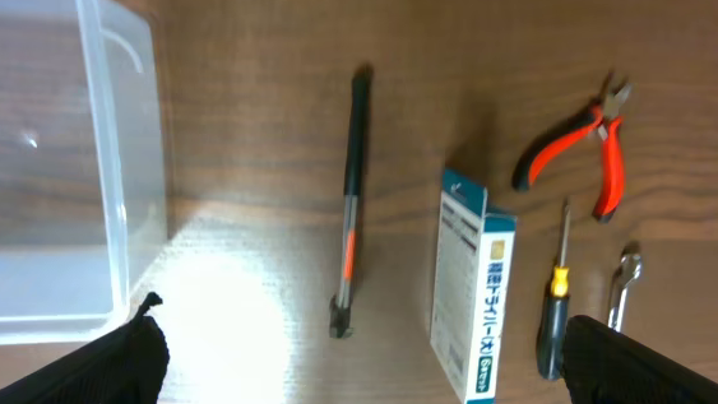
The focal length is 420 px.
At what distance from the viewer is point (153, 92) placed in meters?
0.279

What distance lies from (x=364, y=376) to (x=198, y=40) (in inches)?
11.33

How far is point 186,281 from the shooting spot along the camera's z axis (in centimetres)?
31.5

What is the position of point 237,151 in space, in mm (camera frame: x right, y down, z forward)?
(-86, -36, 294)

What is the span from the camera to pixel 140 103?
0.916 ft

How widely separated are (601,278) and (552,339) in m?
0.066

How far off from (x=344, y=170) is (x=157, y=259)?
0.511 feet

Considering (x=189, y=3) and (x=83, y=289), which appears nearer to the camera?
(x=189, y=3)

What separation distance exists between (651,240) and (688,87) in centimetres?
12.2

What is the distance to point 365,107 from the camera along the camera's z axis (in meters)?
0.286

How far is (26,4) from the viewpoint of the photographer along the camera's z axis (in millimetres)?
261

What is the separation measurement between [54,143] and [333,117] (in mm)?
193

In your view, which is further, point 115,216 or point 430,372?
point 430,372

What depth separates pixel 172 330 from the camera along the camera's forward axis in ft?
1.065

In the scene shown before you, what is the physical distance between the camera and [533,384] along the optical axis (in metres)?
0.364

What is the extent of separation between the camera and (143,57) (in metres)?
0.268

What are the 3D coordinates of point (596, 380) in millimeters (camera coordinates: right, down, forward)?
(48, 36, 82)

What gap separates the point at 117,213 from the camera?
0.204 meters

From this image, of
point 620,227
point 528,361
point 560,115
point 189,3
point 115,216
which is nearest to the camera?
point 115,216

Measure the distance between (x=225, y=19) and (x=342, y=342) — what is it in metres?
0.256

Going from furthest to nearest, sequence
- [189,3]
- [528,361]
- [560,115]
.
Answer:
[528,361]
[560,115]
[189,3]

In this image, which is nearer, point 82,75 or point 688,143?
point 82,75

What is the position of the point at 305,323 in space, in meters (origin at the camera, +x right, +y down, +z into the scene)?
(-0.043, 0.097, 0.332)
